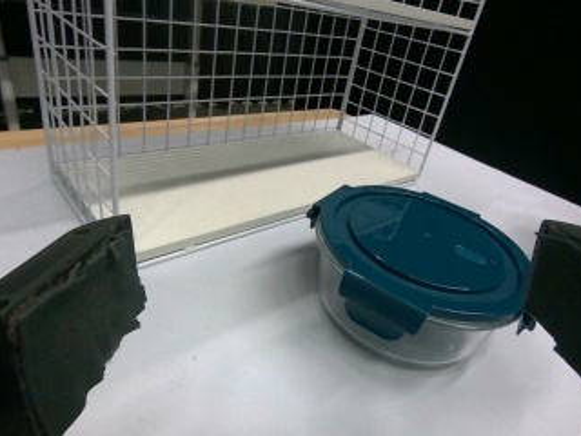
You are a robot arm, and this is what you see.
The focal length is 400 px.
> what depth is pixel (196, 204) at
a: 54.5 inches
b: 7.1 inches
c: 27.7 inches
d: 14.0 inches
d
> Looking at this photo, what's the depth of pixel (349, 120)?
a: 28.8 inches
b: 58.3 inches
a
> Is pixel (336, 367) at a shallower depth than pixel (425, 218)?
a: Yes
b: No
a
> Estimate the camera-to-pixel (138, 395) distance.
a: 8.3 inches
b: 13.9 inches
a
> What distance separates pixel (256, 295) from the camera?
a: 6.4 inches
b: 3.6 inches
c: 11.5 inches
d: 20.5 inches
c
